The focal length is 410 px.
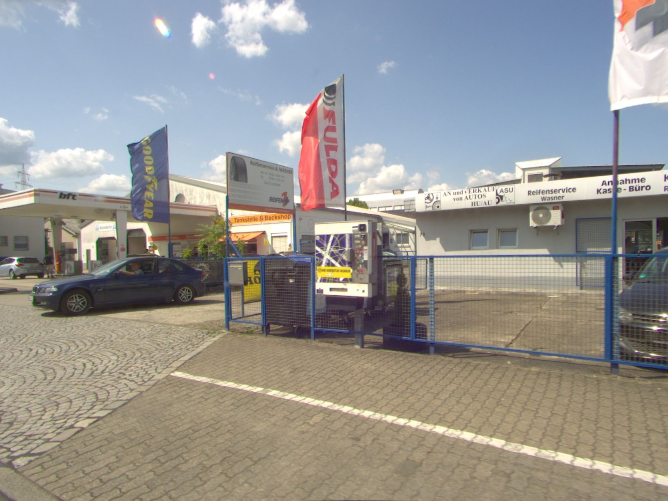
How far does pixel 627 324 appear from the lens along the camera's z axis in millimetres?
4780

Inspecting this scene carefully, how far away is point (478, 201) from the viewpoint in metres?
13.5

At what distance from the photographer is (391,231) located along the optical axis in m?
37.5

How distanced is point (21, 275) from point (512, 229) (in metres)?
31.1

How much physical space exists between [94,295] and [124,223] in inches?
708

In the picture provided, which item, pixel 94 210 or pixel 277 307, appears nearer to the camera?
pixel 277 307

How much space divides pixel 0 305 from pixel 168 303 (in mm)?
4844

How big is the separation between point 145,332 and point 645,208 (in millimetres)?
13317

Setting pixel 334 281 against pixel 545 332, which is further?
pixel 545 332

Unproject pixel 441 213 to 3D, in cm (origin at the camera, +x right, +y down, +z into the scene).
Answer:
(396, -129, 1495)

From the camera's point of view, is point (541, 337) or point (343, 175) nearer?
point (541, 337)

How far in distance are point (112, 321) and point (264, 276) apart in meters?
4.22

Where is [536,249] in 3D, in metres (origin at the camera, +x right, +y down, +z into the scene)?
(6.63, -0.04, 13.12)

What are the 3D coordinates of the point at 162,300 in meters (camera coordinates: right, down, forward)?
(-4.84, 1.37, 11.80)

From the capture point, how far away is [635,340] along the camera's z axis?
4.63 m

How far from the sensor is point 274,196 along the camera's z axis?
8747mm

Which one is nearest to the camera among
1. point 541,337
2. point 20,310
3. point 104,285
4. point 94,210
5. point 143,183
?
point 541,337

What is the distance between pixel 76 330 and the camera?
8082mm

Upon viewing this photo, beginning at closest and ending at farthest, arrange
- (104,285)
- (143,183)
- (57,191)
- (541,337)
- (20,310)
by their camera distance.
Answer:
(541,337), (104,285), (20,310), (143,183), (57,191)

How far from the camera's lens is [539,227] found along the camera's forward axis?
42.8 feet

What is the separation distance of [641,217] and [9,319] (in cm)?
1671

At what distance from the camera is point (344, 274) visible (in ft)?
19.2

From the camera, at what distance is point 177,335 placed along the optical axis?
746 cm
